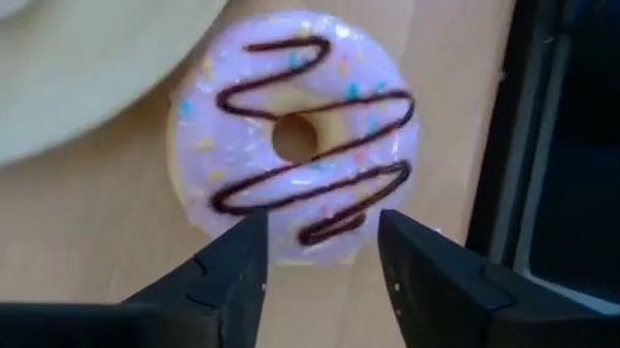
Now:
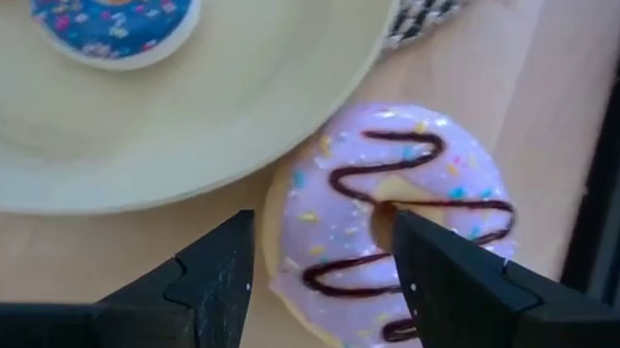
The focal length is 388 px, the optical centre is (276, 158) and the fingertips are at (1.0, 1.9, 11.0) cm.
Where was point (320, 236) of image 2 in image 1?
[218, 160]
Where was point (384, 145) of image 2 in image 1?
[269, 56]
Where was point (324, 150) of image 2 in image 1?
[207, 73]
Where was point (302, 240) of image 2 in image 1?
[201, 168]
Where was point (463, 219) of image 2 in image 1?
[361, 115]
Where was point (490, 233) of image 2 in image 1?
[389, 124]
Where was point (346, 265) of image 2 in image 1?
[252, 183]
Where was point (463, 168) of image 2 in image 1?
[353, 64]
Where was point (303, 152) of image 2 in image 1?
[186, 80]
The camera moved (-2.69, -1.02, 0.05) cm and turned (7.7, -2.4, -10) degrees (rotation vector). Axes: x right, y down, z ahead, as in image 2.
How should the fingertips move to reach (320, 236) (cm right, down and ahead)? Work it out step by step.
Match in image 1: (218, 160)
Lens distortion: small
Corrected for the turn = (218, 160) rotated by (-7.7, 2.4, 10) degrees = (230, 203)
Shift in x = 230 - 320 = -90 px
Pixels from centre = 230 - 276 = -46 px
Depth = (focal length × move right - pixels from centre × move ahead) / shift = (388 × (-2.69) - (-46) × 0.05) / (-90) = (-1043.72 - (-2.3)) / (-90) = -1041.42 / (-90) = 11.6 cm
Right of the camera = (x - centre x) × depth / focal length = (320 - 276) × 11.6 / 388 = 1.3 cm
Down from the camera = (y - centre y) × depth / focal length = (236 - 158) × 11.6 / 388 = 2.3 cm
From the fingertips = (right, down, depth) - fingertips = (1.3, 2.3, 11.6) - (1.0, 1.9, 11.0) = (0.3, 0.4, 0.6) cm
Between the fingers? yes
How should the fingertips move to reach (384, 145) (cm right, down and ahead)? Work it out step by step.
Match in image 1: (269, 56)
Lens distortion: small
Corrected for the turn = (269, 56) rotated by (-7.7, 2.4, 10) degrees = (298, 112)
Shift in x = 298 - 384 = -86 px
Pixels from centre = 298 - 276 = 22 px
Depth = (focal length × move right - pixels from centre × move ahead) / shift = (388 × (-2.69) - 22 × 0.05) / (-86) = (-1043.72 - 1.1) / (-86) = -1044.82 / (-86) = 12.1 cm
Right of the camera = (x - centre x) × depth / focal length = (384 - 276) × 12.1 / 388 = 3.4 cm
Down from the camera = (y - centre y) × depth / focal length = (145 - 158) × 12.1 / 388 = -0.4 cm
From the fingertips = (right, down, depth) - fingertips = (3.4, -0.4, 12.1) - (1.0, 1.9, 11.0) = (2.4, -2.3, 1.1) cm
Between the fingers? no
